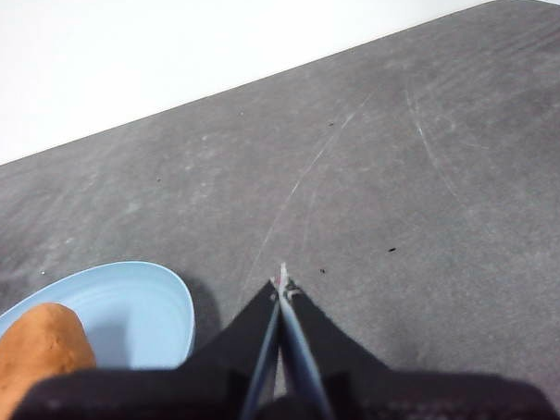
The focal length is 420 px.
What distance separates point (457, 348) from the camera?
0.230m

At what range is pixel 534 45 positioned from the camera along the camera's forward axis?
0.525m

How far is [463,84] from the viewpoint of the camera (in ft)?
1.620

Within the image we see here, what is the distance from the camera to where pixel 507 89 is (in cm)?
45.3

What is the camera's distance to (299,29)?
723mm

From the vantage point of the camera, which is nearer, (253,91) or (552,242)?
(552,242)

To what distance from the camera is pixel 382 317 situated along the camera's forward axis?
261 mm

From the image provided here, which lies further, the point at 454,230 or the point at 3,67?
the point at 3,67

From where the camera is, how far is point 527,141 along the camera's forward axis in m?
0.366

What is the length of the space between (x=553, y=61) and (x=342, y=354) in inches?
20.95

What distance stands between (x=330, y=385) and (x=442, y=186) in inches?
12.26

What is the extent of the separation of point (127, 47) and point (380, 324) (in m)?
0.650

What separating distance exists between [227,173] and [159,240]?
11.9 centimetres

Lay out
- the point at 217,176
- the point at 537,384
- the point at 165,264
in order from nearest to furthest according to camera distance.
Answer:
the point at 537,384, the point at 165,264, the point at 217,176

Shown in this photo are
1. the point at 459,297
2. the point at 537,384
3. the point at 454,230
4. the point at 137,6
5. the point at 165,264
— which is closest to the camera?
the point at 537,384

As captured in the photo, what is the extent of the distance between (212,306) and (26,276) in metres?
0.235

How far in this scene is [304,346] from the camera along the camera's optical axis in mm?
88

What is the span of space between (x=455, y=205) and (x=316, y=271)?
12.1 centimetres

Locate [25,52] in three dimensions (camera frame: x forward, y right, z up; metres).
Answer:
(0.693, -0.421, 0.261)

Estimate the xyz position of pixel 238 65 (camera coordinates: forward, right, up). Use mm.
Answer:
(744, -74, 258)

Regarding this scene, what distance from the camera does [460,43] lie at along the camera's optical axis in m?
0.606

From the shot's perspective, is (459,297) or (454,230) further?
(454,230)

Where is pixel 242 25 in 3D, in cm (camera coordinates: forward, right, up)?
(70.9, -6.3, 31.3)
